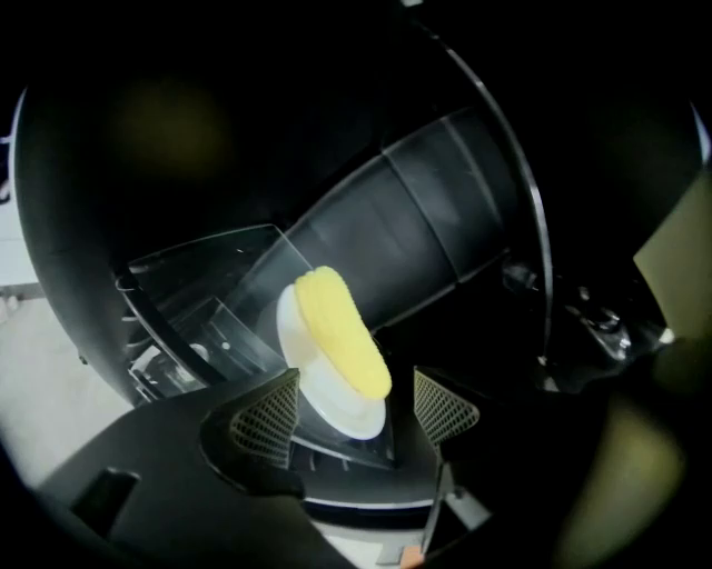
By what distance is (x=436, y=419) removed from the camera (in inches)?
2.59

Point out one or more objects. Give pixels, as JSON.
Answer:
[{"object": "clear shelf", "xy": [211, 277]}, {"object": "corn", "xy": [339, 331]}, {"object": "small white plate", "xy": [317, 383]}]

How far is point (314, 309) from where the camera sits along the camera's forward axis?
145 millimetres

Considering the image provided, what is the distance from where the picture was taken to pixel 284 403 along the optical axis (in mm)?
71

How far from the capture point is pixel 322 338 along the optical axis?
14.6 centimetres

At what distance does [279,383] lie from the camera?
0.069 meters

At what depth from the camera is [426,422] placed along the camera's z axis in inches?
2.92
